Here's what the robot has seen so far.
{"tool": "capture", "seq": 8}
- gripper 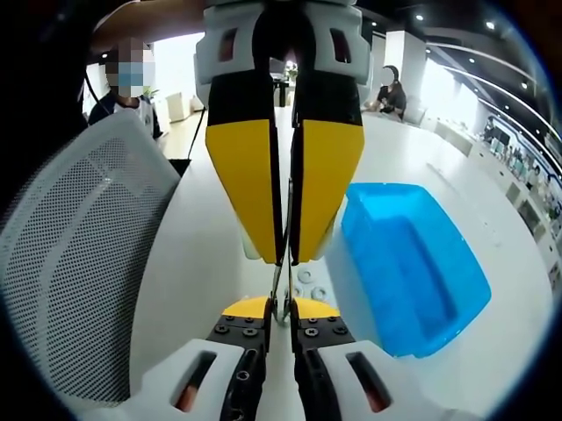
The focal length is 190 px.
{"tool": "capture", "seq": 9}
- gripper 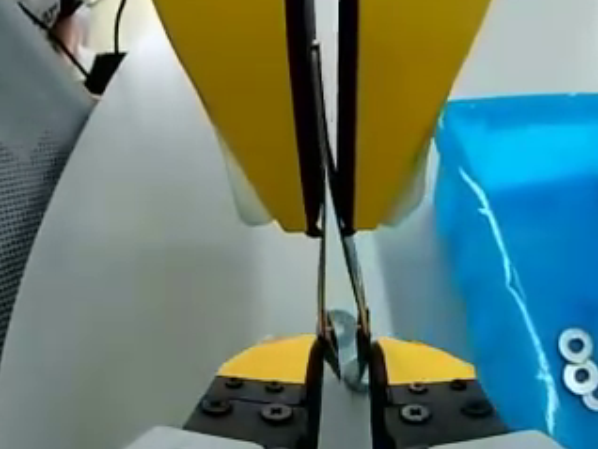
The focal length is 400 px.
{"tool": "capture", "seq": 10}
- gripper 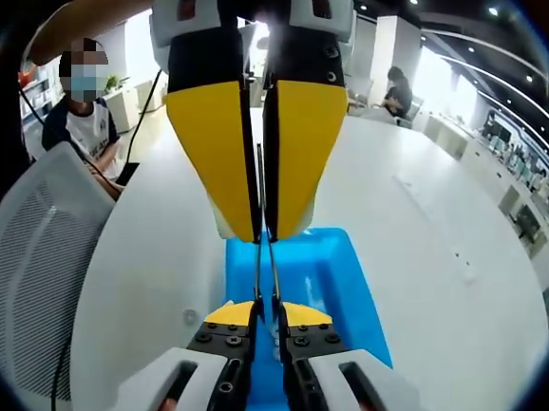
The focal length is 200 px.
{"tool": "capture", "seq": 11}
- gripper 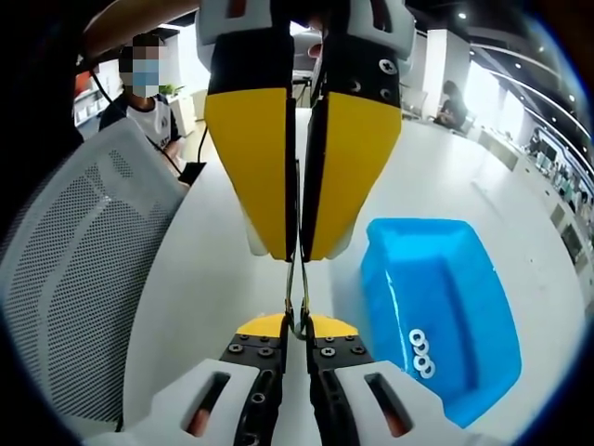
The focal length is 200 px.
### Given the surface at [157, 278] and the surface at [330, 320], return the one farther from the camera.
The surface at [157, 278]

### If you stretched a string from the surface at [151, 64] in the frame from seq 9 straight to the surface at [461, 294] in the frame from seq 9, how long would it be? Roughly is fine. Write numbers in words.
Twenty-nine centimetres

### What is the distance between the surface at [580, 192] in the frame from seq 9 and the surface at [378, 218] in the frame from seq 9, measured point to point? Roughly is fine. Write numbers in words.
Seventeen centimetres

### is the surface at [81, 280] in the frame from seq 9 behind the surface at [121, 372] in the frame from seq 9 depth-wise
Yes

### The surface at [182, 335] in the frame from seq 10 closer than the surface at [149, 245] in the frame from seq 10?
Yes

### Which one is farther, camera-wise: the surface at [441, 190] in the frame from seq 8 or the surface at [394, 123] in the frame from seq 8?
The surface at [394, 123] in the frame from seq 8

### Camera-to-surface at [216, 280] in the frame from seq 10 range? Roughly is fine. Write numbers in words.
Twenty centimetres

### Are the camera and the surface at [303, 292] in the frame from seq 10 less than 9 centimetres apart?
No

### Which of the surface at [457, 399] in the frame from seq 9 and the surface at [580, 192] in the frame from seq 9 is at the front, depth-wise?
The surface at [457, 399] in the frame from seq 9

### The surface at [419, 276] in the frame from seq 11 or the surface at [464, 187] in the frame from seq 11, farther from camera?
The surface at [464, 187] in the frame from seq 11

